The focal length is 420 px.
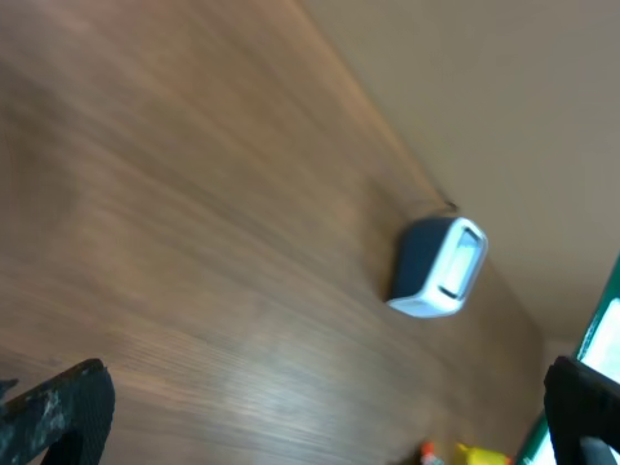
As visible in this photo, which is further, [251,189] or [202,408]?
[251,189]

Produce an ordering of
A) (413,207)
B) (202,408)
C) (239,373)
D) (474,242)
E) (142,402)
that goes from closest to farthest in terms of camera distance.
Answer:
1. (142,402)
2. (202,408)
3. (239,373)
4. (474,242)
5. (413,207)

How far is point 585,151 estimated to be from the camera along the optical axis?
47.4 cm

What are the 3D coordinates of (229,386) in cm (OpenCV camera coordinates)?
(-6.3, 12.2, 33.4)

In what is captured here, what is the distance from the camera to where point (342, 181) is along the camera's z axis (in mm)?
458

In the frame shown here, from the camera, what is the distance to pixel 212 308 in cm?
32.8

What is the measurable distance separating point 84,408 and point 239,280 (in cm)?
26.5

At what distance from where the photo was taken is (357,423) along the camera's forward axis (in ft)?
1.475

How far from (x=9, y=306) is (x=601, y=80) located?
50.9cm

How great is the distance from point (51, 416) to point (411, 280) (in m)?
0.441

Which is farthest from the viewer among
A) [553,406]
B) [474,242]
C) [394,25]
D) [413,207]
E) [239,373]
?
[413,207]

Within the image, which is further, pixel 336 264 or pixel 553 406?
pixel 336 264

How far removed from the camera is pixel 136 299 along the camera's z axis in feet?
0.938

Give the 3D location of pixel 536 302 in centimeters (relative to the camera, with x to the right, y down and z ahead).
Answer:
(49.2, 15.3, 88.0)

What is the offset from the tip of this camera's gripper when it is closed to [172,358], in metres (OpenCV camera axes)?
(-0.101, 0.055, 0.206)

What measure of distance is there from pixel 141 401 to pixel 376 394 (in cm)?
28.2

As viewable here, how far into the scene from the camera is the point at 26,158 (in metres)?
0.246

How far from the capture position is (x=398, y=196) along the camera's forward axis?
0.541m

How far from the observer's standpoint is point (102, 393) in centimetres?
9.0

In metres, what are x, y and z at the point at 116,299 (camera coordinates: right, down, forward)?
(-0.124, 0.043, 0.276)

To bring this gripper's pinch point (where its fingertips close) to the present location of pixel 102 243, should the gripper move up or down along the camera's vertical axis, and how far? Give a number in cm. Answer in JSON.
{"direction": "up", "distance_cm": 2.7}

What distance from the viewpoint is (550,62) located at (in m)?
0.392

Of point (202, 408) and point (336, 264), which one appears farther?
point (336, 264)

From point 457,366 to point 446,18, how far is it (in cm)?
49.3

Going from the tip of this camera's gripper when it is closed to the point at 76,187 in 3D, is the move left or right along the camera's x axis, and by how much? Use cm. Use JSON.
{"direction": "left", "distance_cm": 14.7}

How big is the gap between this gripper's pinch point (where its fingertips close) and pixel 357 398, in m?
0.389

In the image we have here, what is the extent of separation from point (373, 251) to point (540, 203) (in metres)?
0.279
